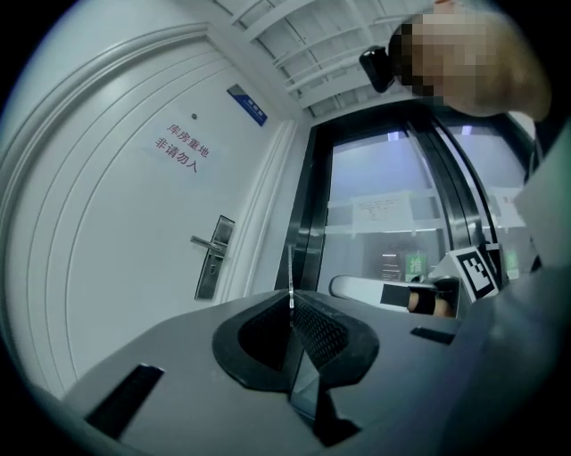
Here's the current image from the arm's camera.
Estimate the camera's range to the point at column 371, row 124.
93.4 cm

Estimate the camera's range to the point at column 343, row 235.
71.2 cm

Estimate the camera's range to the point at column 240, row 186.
57.5 cm

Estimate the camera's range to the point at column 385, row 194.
65.5 cm

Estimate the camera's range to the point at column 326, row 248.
73.5 cm

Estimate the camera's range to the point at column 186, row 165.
38.6 cm

